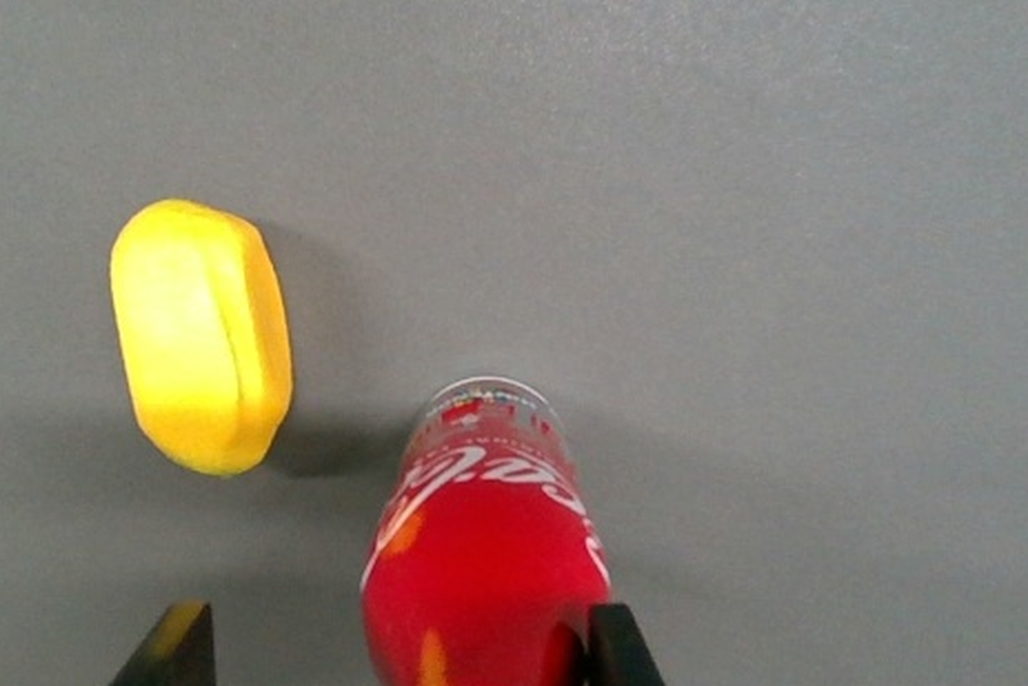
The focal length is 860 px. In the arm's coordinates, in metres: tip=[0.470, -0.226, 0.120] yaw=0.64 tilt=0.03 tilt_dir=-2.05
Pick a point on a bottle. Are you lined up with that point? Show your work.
Bottle: at (478, 589)
Spot straight below the gripper: (387, 637)
Offset right in the picture ≈ 0.016 m
Offset up in the picture ≈ 0.015 m
Picture right, in the arm's axes = (cos(yaw), sin(yaw)) = (cos(0.64), sin(0.64)) = (0.802, 0.597)
Picture up, in the arm's axes = (-sin(yaw), cos(yaw)) = (-0.597, 0.802)
Move = offset right × picture right + offset up × picture up = 0.016 × (0.802, 0.597) + 0.015 × (-0.597, 0.802) = (0.004, 0.022) m
Goal = tip + move = (0.470, -0.226) + (0.004, 0.022) = (0.474, -0.204) m
Length of the move = √(0.004² + 0.022²) = 0.022 m
Lined up (within 0.02 m)? 0.022 ≥ 0.02, so no
